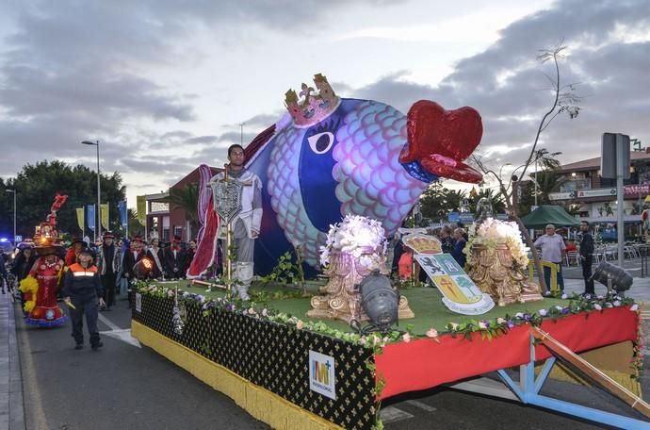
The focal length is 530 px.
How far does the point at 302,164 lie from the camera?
579 centimetres

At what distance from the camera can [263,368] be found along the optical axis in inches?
174

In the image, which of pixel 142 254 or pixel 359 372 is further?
pixel 142 254

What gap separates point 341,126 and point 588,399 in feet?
11.9

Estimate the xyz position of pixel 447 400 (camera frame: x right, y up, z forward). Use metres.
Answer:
(1.18, -1.77, 5.11)

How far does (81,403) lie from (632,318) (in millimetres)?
5304

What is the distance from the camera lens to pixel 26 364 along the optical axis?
688 centimetres

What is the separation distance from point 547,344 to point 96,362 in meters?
5.46

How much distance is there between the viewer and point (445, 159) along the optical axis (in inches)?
195

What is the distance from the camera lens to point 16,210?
49.9m

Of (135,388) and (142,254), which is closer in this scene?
(135,388)

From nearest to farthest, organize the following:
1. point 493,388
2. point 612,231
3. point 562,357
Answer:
point 562,357 → point 493,388 → point 612,231

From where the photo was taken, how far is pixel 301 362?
12.7ft

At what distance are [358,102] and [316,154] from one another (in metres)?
0.73

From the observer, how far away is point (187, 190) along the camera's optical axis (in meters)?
22.4

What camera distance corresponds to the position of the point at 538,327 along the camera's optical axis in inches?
167

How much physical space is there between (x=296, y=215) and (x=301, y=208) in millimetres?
135

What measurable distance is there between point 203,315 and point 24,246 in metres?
10.4

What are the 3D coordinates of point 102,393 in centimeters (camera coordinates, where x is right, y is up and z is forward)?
(-229, -183, 548)

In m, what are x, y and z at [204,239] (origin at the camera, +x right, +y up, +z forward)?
(-1.58, -0.33, 7.04)

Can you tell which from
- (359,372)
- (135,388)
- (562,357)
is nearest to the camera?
(359,372)

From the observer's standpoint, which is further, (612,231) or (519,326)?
(612,231)

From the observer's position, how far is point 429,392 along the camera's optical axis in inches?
209
